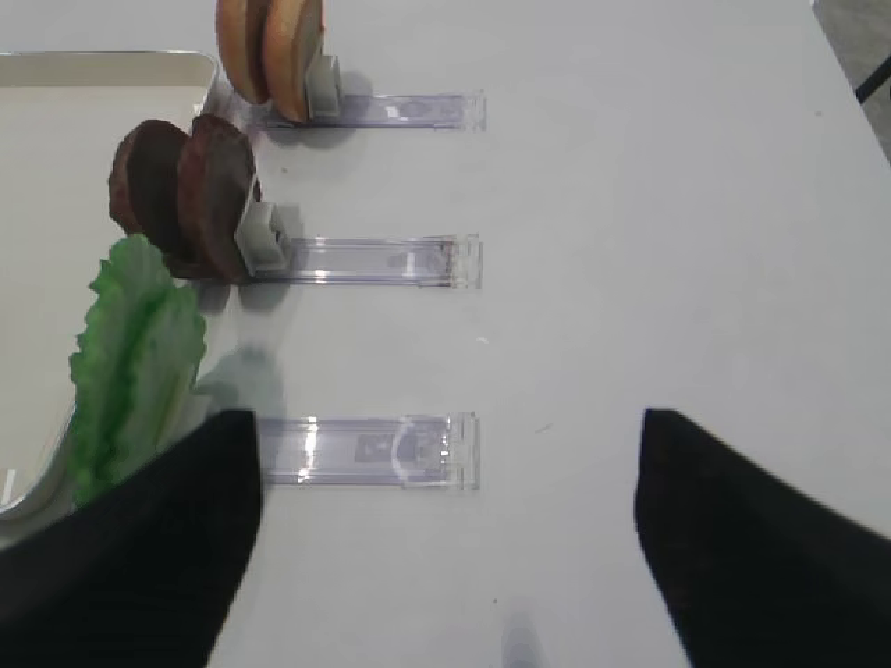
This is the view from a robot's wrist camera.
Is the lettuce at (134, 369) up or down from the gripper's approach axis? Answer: Go down.
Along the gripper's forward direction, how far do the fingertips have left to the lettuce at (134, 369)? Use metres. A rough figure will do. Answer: About 0.13 m.
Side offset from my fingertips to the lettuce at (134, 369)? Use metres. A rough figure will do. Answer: It comes to 0.12 m left.
